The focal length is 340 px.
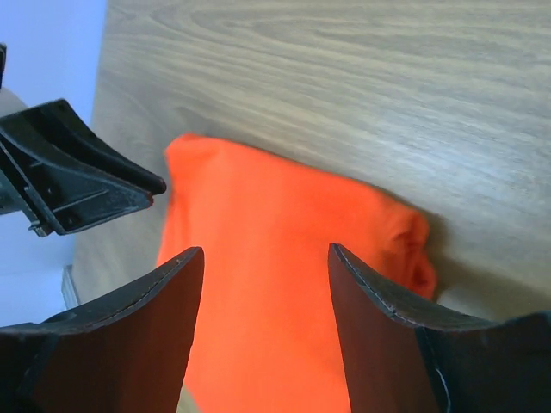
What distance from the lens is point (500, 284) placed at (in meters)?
0.142

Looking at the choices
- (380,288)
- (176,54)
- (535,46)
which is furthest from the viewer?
(176,54)

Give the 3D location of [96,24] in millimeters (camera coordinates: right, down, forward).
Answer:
(-340, -348, 634)

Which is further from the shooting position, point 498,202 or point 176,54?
point 176,54

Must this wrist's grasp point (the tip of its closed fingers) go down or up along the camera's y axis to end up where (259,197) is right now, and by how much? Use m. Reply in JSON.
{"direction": "up", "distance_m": 0.027}

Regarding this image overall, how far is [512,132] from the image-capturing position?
0.140 metres

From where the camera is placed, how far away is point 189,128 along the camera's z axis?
0.350 metres

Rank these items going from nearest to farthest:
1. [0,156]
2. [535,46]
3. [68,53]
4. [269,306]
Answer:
1. [535,46]
2. [269,306]
3. [0,156]
4. [68,53]

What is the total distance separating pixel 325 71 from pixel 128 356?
0.196 meters

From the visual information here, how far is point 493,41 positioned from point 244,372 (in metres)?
0.238

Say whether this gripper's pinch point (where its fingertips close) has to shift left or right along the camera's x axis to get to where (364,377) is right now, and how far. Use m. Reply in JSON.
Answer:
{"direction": "right", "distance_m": 0.029}

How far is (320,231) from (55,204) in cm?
22.4

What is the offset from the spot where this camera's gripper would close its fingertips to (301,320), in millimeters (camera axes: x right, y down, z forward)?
(20, 48, 55)

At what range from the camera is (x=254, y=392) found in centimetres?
22.7

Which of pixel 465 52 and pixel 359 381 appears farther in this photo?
pixel 465 52

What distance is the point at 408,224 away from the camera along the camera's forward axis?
16.2 cm

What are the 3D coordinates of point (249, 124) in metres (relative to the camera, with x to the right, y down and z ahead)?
(-0.022, -0.068, 0.274)

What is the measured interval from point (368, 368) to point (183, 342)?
6.4 cm

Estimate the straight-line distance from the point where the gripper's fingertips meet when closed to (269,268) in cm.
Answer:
8.0

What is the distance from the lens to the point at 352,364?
4.16 inches

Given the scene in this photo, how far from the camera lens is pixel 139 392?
80 mm

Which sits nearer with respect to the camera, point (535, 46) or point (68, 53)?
point (535, 46)

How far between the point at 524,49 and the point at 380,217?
0.092m

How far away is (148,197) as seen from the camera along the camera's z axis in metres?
0.285

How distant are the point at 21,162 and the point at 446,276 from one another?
0.303 m

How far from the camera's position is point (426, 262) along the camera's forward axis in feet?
0.537

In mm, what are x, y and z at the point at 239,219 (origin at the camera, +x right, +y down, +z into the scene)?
(-28, 8, 256)
